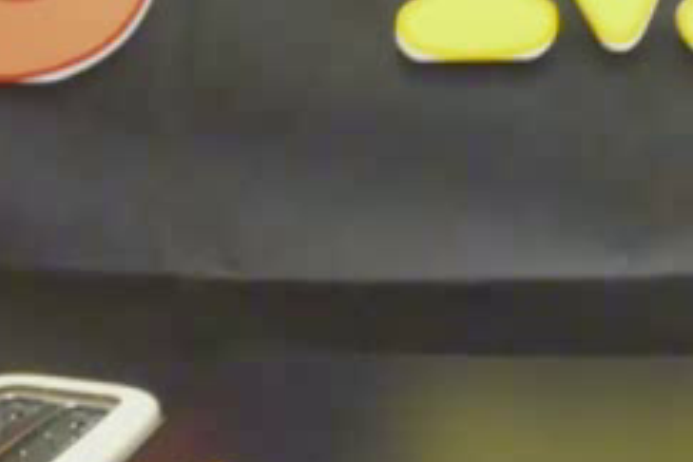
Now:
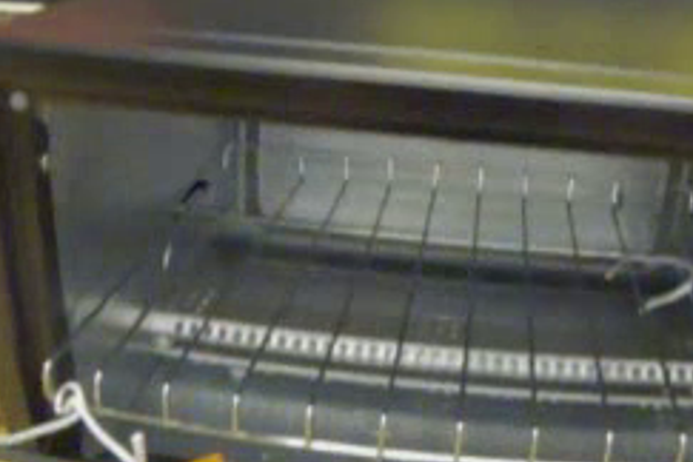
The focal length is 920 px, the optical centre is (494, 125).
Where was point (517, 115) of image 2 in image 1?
out of view
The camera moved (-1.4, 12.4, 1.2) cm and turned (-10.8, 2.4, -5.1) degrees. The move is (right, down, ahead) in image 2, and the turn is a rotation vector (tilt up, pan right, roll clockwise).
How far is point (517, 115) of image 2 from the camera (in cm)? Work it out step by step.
Match in image 1: out of view, so can't triangulate
Estimated depth ≈ 21.3 cm
